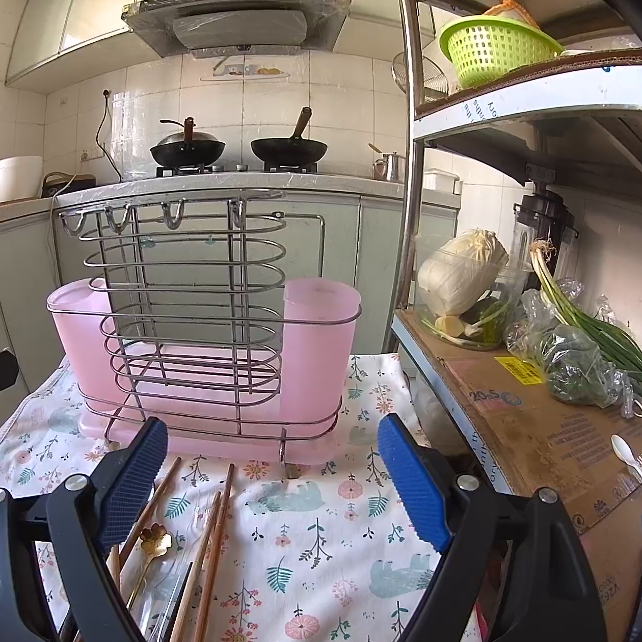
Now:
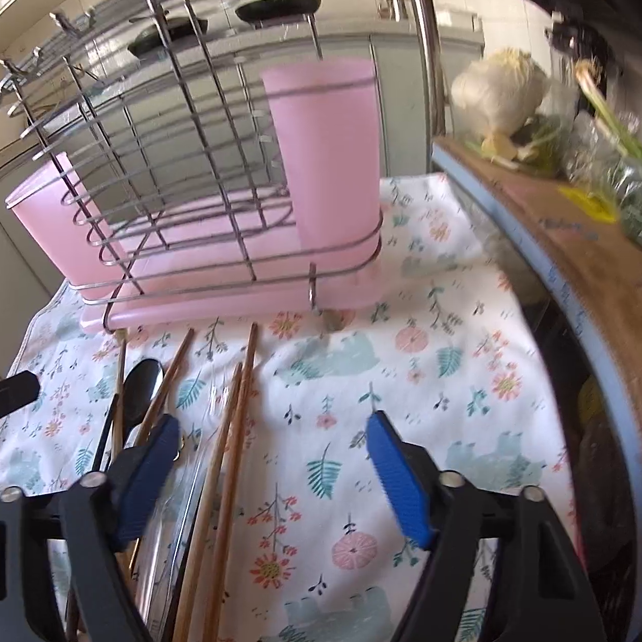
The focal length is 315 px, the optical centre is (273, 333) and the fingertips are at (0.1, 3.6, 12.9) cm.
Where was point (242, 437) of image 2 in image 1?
[219, 546]
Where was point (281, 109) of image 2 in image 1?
[290, 328]
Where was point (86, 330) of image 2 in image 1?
[83, 432]
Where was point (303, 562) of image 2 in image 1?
[263, 634]
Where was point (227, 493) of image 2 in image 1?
[207, 585]
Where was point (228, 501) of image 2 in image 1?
[207, 590]
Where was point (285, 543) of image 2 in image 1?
[249, 621]
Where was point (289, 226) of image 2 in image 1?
[272, 396]
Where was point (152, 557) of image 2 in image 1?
[143, 621]
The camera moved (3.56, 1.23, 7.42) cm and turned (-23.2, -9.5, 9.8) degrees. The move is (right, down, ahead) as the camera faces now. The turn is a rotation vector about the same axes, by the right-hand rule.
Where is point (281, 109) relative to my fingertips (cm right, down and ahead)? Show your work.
Match in image 1: (290, 328)
Lens distortion: too large to triangulate
Estimated depth ≈ 12.0 cm
Right of the camera ≈ 0.4 cm
Down from the camera ≈ -10.5 cm
From the fingertips = (right, down, depth) - fingertips = (0.4, -10.5, 12.0) - (0.1, 3.6, 12.9) = (0.3, -14.1, -0.9) cm
Would closing now pinch that exact spot? no
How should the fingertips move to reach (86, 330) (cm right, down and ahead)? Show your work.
Match in image 1: (83, 432)
Lens distortion: noticeable, but triangulation still works here
Without the rotation = (83, 432) rotated by (23.2, 9.5, -9.8) degrees = (163, 322)
Disparity in x = 163 - 86 = 77 px
Pixels from centre = 163 - 273 = -110 px
Depth = (focal length × move right - pixels from centre × move ahead) / disparity = (315 × 3.56 - (-110) × 7.42) / 77 = (1121.4 - (-816.2)) / 77 = 1937.6 / 77 = 25.2 cm
Right of the camera ≈ -17.1 cm
Down from the camera ≈ -0.3 cm
From the fingertips = (right, down, depth) - fingertips = (-17.1, -0.3, 25.2) - (0.1, 3.6, 12.9) = (-17.2, -3.9, 12.3) cm
Would closing now pinch that exact spot? no
